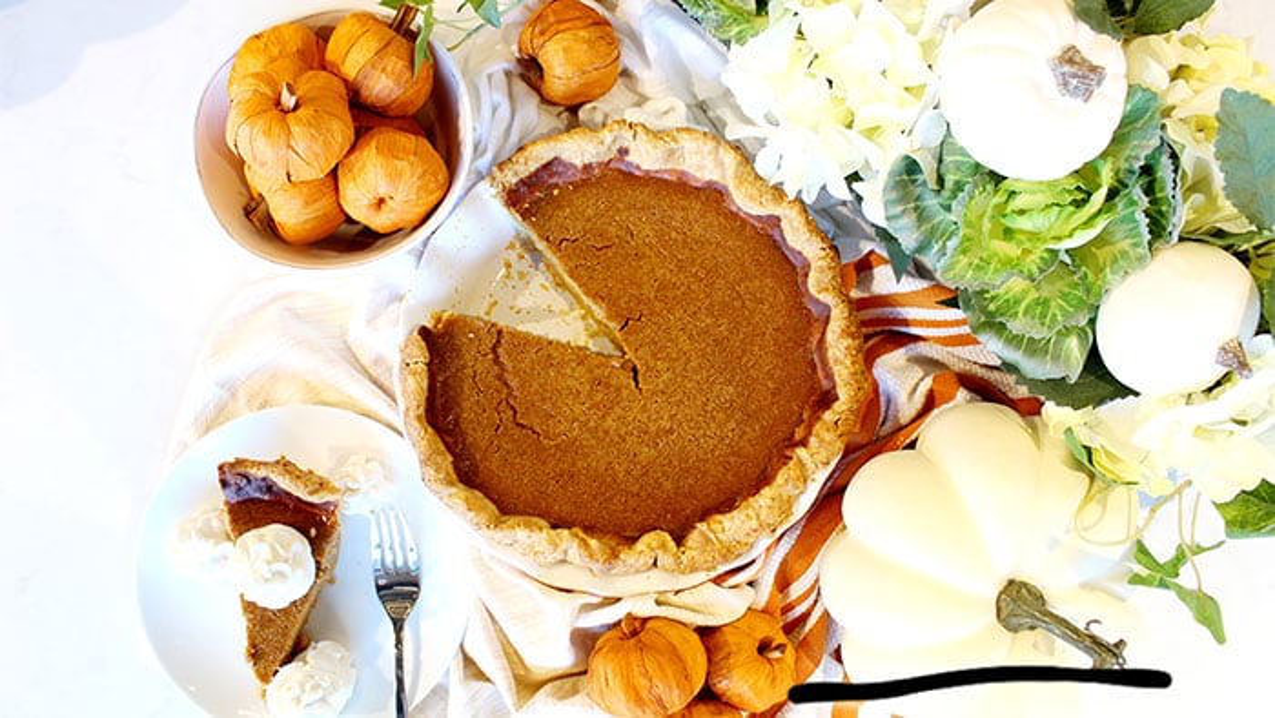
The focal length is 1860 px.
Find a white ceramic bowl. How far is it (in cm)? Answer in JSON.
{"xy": [348, 237], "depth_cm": 109.9}
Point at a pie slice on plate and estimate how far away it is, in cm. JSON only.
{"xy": [297, 512], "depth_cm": 107.7}
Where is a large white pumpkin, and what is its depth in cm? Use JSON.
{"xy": [1177, 319], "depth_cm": 83.0}
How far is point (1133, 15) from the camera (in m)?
0.84
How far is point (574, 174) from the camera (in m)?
1.12
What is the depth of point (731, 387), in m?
1.10
